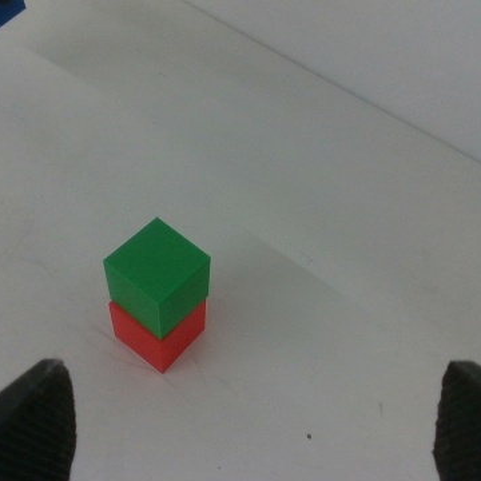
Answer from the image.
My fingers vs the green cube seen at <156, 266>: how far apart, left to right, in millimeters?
53 mm left.

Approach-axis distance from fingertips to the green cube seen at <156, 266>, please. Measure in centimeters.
About 25.4 cm.

